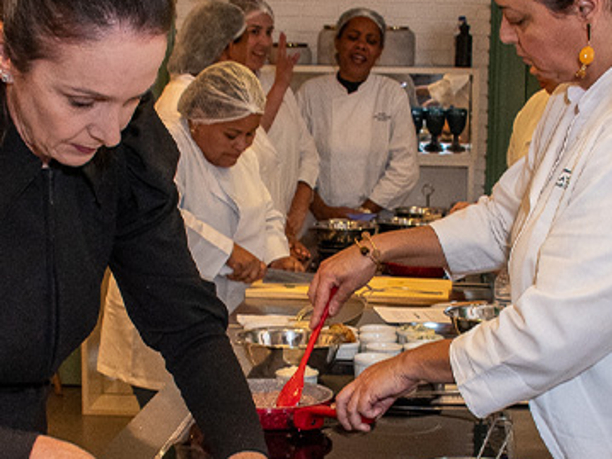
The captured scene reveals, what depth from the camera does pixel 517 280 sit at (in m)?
2.32

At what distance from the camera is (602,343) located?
2027mm

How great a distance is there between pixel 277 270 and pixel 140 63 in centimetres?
299

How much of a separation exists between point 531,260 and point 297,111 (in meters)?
4.40

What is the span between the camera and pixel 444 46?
688 cm

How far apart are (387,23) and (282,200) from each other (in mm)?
1330

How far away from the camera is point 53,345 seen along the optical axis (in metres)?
1.81

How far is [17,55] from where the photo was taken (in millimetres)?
1609

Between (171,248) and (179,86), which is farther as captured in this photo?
(179,86)

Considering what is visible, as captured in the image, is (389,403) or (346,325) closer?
(389,403)

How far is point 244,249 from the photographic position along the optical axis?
434 centimetres

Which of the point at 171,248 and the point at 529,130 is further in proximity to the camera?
the point at 529,130

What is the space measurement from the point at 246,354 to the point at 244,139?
1.60 m

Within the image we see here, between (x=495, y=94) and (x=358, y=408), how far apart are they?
16.0ft

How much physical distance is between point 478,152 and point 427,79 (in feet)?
1.68

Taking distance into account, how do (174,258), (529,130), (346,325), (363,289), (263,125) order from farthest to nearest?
(263,125), (529,130), (363,289), (346,325), (174,258)

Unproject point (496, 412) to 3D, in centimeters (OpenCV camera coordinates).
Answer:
(35, 33, 229)

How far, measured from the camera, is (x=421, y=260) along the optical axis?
3.04m

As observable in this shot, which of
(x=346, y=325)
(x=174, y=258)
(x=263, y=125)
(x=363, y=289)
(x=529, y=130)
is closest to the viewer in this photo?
(x=174, y=258)

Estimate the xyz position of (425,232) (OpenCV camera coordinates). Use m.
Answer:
(0.28, 0.01, 2.96)

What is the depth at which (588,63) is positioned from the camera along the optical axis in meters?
2.26

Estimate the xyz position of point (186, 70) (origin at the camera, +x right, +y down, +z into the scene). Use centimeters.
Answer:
(-49, -65, 518)

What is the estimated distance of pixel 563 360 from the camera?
201 centimetres
